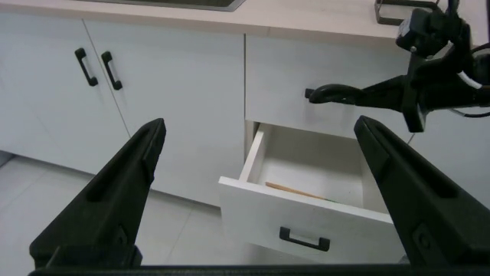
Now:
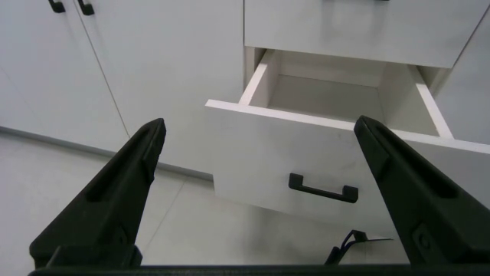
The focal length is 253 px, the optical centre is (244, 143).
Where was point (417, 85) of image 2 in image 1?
hidden
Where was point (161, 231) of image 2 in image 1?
[173, 255]
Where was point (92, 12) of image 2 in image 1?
[120, 87]
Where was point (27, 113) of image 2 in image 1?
[54, 151]
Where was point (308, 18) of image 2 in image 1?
[295, 106]
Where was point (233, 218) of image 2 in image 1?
[234, 243]
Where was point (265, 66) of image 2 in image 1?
[262, 133]
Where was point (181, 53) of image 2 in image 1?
[193, 120]
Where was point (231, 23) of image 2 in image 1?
[235, 104]
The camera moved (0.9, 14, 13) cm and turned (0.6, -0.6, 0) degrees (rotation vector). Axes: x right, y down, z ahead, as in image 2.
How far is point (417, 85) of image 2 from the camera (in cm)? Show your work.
Match in image 1: hidden, so can't triangulate
Estimated depth ≈ 46.4 cm
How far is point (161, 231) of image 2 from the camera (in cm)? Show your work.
Match in image 1: (173, 255)
Lens distortion: small
Corrected for the turn = (173, 255) rotated by (-0.6, 0.6, 0) degrees = (176, 258)
Disparity in y = 258 − 231 = 27 px
Pixels from centre = 258 − 143 = 115 px
Depth = (focal length × move down − pixels from centre × move ahead) / disparity = (253 × 14 − 115 × 13) / 27 = (3542 − 1495) / 27 = 2047 / 27 = 75.8 cm
